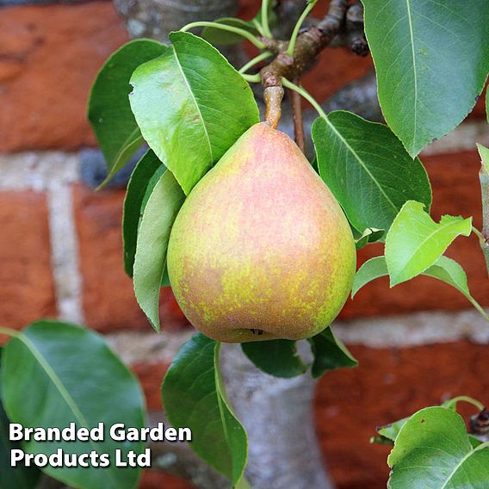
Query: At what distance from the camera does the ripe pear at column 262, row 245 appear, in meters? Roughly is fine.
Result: Around 0.44 m.
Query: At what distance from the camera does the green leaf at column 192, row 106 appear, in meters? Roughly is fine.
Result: Around 0.47 m.
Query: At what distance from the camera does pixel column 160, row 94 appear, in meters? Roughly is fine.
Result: Around 0.47 m.
